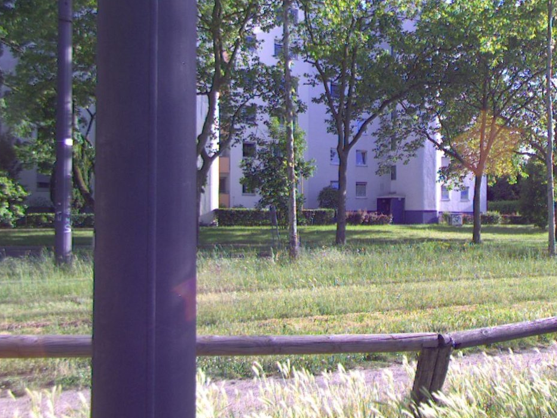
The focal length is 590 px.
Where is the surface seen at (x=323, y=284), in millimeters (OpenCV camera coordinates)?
(855, 1346, 10980)

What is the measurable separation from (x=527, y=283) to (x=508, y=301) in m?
2.10

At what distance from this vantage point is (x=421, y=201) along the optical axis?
50306mm

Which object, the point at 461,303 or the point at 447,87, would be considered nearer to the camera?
the point at 461,303

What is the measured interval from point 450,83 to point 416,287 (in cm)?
2090

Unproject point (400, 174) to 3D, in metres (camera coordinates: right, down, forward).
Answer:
(10.97, -2.98, 51.83)

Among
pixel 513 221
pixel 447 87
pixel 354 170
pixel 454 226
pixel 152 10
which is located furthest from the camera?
pixel 354 170

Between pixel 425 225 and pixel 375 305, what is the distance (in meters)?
33.7

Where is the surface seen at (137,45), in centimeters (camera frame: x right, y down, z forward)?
(-42, -49, 191)

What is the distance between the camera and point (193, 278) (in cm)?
1145

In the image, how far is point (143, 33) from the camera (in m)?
1.92

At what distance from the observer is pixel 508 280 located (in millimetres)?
10522

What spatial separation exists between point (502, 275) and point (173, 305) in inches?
282

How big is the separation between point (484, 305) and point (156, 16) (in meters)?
7.25

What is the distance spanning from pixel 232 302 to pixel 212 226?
2586cm

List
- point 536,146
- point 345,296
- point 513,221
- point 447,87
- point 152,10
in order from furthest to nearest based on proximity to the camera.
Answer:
point 513,221 → point 536,146 → point 447,87 → point 345,296 → point 152,10

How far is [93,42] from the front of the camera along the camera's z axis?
1915mm

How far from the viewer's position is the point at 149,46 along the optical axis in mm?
1955

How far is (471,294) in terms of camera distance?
912 cm

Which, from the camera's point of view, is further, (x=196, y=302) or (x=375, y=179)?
(x=375, y=179)

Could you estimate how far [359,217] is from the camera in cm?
4663

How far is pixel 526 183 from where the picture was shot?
151 ft

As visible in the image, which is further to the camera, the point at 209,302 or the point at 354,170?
the point at 354,170
